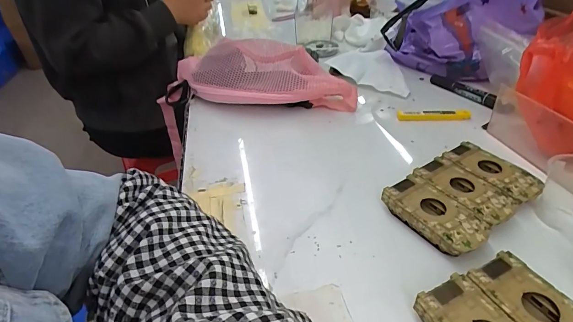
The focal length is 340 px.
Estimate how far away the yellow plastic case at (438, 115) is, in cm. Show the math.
Edge pixels: (396, 115), (470, 114)
Real size ≈ 11.0 cm
Apparent size = sqrt((470 - 396)^2 + (115 - 114)^2) = 74 px
Distance = focal length * real size / apparent size = 340 * 11.0 / 74 = 50.5 cm
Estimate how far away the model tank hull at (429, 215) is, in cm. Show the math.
Edge pixels: (393, 185), (477, 247)
Real size ≈ 10.4 cm
Apparent size = sqrt((477 - 393)^2 + (247 - 185)^2) = 104 px
Distance = focal length * real size / apparent size = 340 * 10.4 / 104 = 34.0 cm
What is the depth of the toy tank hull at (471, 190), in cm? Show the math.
Edge pixels: (427, 163), (510, 217)
Real size ≈ 10.5 cm
Apparent size = sqrt((510 - 427)^2 + (217 - 163)^2) = 99 px
Distance = focal length * real size / apparent size = 340 * 10.5 / 99 = 36.1 cm
